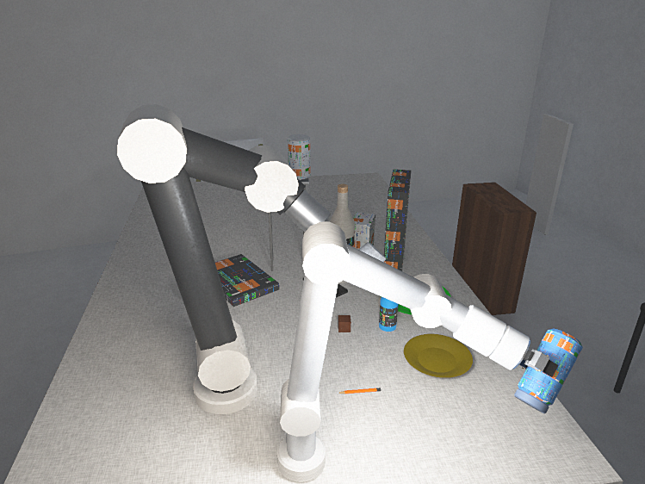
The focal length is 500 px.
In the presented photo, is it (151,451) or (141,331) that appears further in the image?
(141,331)

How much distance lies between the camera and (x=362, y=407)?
1072 millimetres

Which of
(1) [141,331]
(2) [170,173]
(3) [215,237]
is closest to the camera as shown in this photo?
(2) [170,173]

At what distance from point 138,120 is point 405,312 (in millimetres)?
871

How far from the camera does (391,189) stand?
1445 mm

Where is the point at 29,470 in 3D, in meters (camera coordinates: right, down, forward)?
(-0.545, 0.426, 0.925)

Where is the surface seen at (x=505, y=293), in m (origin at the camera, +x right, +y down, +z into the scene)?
(0.999, 0.280, 2.750)

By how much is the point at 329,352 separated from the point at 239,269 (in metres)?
0.461

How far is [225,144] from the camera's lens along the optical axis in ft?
2.987

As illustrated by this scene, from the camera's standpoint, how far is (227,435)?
100.2 centimetres

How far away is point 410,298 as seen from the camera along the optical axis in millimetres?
850

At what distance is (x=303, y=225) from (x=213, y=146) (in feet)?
0.799

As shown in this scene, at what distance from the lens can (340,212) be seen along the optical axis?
144.3 centimetres

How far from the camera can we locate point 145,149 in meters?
0.783

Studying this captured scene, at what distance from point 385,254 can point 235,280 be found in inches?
18.04

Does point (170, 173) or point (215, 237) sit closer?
point (170, 173)

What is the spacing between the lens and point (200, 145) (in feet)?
2.814

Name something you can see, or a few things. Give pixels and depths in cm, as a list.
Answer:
- jar [540,382]: 84.1 cm
- box [397,218]: 146.0 cm
- block [344,323]: 129.6 cm
- plate [437,356]: 121.9 cm
